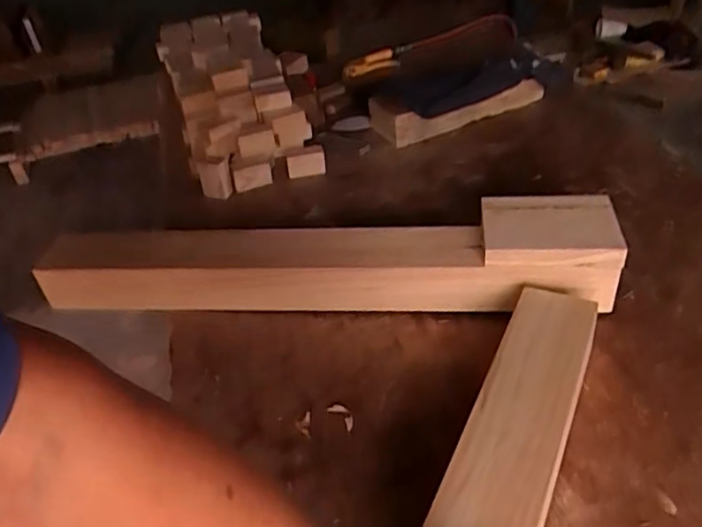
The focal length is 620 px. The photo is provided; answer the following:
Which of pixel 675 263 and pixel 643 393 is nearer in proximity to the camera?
pixel 643 393

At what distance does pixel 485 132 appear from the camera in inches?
44.92

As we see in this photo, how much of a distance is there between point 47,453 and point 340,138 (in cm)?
96.4

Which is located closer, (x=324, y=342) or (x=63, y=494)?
(x=63, y=494)

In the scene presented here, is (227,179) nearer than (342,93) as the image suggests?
Yes

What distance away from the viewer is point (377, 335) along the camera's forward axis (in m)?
0.772

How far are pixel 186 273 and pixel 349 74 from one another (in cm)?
75.1

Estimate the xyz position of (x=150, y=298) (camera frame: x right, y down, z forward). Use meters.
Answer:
(-0.267, 0.047, 0.831)

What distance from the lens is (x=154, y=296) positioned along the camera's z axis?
2.718ft

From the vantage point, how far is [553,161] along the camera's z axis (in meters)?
0.994

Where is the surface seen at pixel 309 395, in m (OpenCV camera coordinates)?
(-0.046, 0.149, 0.700)

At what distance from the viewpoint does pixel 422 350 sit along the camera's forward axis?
74.9cm

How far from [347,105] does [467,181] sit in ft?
1.124

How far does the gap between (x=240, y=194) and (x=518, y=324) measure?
0.613 m

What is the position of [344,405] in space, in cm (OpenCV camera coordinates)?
(-0.7, 15.6, 68.4)

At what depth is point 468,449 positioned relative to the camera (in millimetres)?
547

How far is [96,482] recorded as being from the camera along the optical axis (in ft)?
0.855

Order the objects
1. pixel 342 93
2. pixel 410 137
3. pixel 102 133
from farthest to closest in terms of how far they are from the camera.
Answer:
1. pixel 102 133
2. pixel 342 93
3. pixel 410 137

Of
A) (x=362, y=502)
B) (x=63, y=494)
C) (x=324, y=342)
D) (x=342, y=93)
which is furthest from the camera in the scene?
(x=342, y=93)

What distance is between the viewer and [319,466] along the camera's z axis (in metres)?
0.634

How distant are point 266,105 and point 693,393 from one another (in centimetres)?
79.7

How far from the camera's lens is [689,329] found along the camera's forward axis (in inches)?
28.53

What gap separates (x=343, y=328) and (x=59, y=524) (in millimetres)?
541
